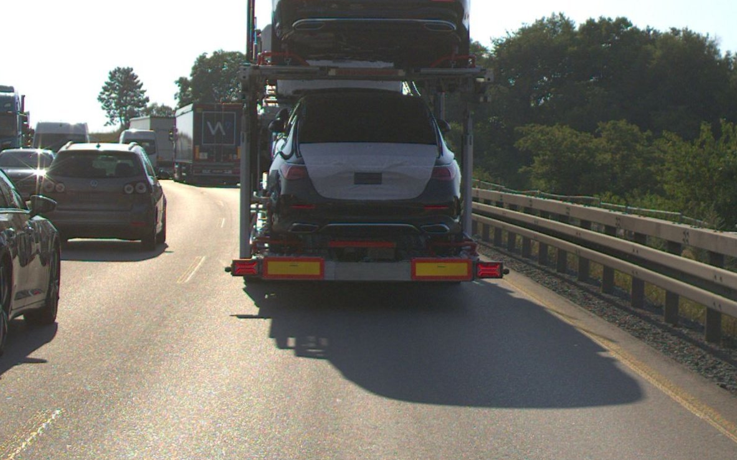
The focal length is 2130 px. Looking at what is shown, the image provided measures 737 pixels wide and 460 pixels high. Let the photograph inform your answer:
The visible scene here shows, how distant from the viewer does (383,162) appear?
63.2 feet

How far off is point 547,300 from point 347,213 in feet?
7.70

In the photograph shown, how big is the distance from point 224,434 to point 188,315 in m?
7.57

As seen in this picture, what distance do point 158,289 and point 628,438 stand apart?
11.7m

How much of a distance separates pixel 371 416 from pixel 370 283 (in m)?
7.35

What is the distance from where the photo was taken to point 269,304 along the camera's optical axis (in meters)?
19.5

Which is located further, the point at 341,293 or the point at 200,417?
the point at 341,293

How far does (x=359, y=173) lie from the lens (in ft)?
63.1

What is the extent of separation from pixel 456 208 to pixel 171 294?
362 cm

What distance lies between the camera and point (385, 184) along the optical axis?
19.3 m

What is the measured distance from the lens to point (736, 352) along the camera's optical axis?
16.4m

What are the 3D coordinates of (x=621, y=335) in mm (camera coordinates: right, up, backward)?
(2098, -874, -17713)

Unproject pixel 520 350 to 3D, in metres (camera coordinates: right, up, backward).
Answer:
(1.16, -0.91, -16.30)

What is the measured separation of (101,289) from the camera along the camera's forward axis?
22.1 m

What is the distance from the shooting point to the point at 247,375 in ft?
46.7

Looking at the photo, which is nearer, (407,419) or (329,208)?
(407,419)

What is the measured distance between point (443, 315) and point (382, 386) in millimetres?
5920

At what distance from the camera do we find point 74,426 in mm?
11515

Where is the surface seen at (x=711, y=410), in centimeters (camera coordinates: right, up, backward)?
(202, -106, -1262)

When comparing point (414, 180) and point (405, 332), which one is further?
point (414, 180)

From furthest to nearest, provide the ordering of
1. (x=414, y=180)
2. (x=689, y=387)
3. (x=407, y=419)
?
1. (x=414, y=180)
2. (x=689, y=387)
3. (x=407, y=419)

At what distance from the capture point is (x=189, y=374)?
14338 mm

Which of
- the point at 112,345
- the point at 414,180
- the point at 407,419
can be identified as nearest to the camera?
the point at 407,419
